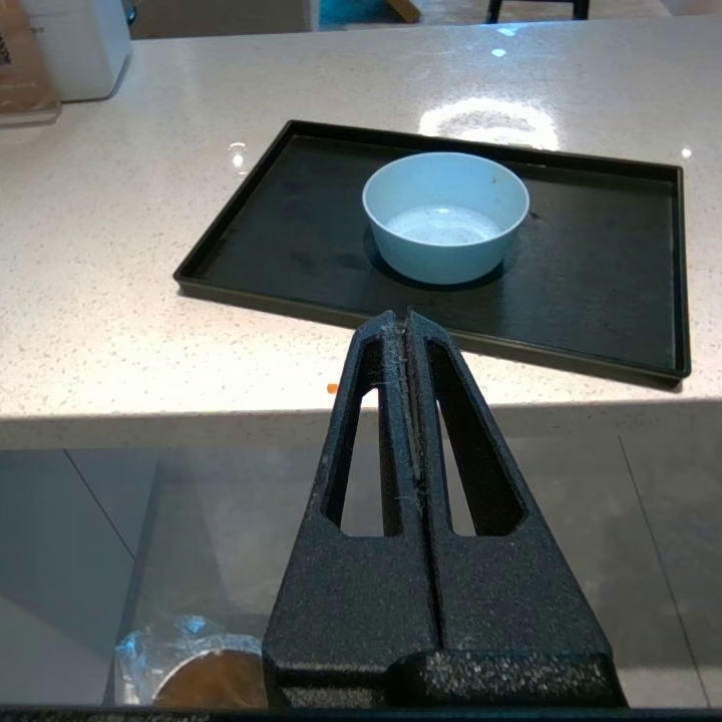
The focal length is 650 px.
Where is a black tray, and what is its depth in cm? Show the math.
Location: (578, 307)
Endpoints: (214, 220), (684, 276)
Size in pixels = sqrt((684 - 214)^2 + (276 - 220)^2) = 473 px
True size: about 36.1 cm
Distance = focal length * true size / size in pixels = 650 * 36.1 / 473 = 49.6 cm
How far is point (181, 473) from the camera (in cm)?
131.7
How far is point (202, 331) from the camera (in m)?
0.459
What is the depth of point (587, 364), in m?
0.422
